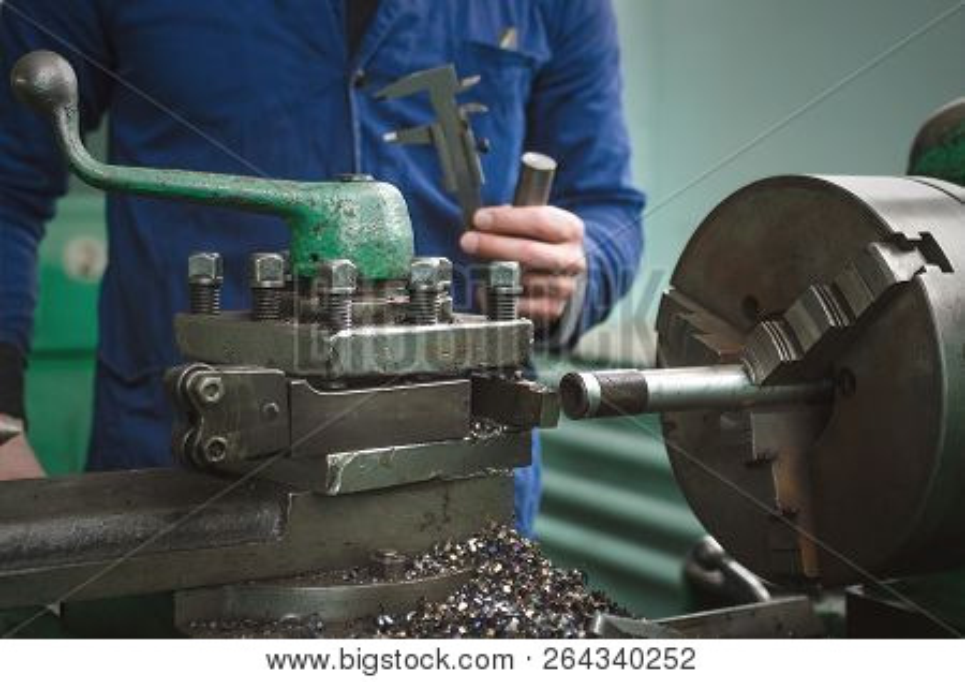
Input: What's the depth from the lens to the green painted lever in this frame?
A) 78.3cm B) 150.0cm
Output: A)
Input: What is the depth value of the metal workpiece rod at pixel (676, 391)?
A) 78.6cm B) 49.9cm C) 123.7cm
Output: A)
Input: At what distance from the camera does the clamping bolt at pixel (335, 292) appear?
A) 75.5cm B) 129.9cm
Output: A)
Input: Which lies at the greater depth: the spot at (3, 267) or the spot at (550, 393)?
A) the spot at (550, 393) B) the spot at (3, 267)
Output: B)
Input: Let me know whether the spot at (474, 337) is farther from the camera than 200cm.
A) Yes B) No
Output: B)
